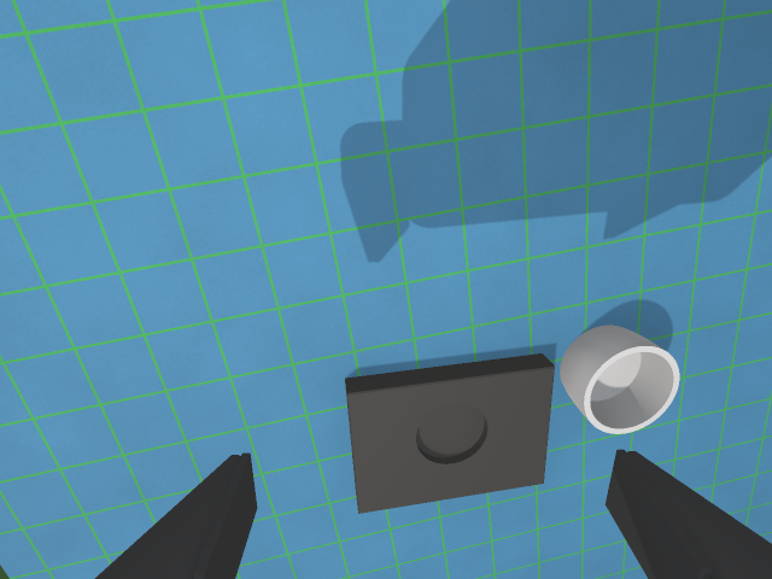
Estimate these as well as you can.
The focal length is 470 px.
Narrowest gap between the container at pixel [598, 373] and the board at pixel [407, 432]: 0.6 centimeters
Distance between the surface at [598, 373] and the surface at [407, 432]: 6.8 centimeters
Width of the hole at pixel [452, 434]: 2.7 centimeters
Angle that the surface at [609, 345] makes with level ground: 89°
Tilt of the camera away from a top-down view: 23°
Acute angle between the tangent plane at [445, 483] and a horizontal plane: 0°
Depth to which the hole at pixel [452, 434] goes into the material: 0.4 centimeters
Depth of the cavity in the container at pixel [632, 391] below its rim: 1.6 centimeters
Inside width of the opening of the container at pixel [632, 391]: 3.1 centimeters
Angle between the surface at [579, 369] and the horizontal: 88°
